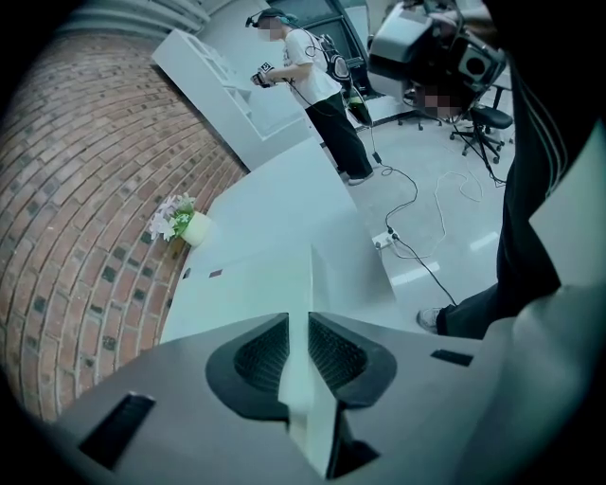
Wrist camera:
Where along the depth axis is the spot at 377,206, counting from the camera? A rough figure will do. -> Approximately 105 cm
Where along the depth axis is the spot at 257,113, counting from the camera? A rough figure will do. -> Approximately 89 cm
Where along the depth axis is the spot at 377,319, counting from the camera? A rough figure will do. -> Approximately 13 cm
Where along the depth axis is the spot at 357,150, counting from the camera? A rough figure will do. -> Approximately 107 cm
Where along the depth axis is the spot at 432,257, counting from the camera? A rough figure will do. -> Approximately 69 cm
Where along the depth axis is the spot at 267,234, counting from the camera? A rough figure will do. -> Approximately 30 cm
